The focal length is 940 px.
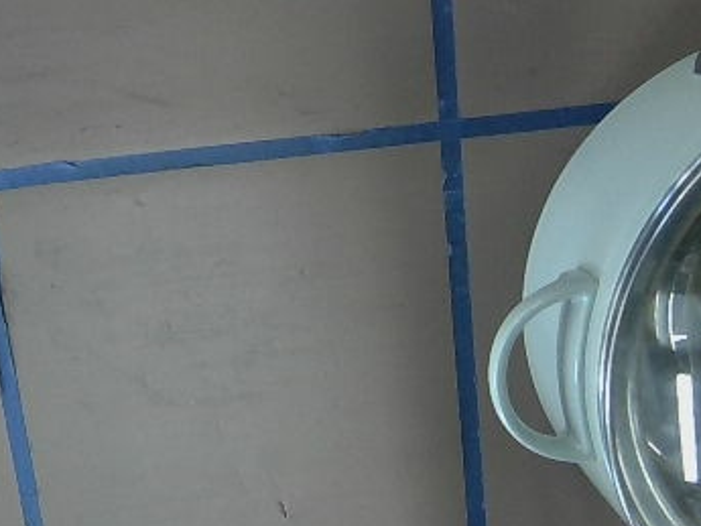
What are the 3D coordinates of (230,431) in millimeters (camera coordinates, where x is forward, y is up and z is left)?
(499, -90, 64)

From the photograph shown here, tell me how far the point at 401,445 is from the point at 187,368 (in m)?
0.120

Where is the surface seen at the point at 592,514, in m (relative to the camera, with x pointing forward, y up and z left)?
(0.517, -0.134, -0.128)

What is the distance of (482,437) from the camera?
1.657 feet

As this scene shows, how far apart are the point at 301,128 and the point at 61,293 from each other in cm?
15.1

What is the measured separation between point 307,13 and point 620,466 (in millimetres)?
247

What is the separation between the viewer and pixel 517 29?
458 mm

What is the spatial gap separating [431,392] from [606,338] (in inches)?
6.34

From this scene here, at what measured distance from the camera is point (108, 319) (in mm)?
482

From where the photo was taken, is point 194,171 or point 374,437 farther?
point 374,437

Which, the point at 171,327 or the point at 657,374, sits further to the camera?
the point at 171,327

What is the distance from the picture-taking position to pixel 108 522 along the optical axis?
0.508 metres

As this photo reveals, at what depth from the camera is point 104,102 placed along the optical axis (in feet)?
1.498

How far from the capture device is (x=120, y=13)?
44.7 cm

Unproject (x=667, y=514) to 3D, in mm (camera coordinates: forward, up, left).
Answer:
(376, -97, -121)

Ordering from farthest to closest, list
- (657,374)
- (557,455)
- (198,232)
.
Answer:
(198,232) → (657,374) → (557,455)

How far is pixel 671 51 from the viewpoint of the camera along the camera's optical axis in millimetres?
464

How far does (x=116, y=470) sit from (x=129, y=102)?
0.198m

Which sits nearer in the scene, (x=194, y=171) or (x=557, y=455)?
(x=557, y=455)

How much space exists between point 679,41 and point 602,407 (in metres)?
0.201

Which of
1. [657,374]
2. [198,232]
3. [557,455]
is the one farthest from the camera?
[198,232]

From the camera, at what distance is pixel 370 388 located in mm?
496

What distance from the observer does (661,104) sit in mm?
394
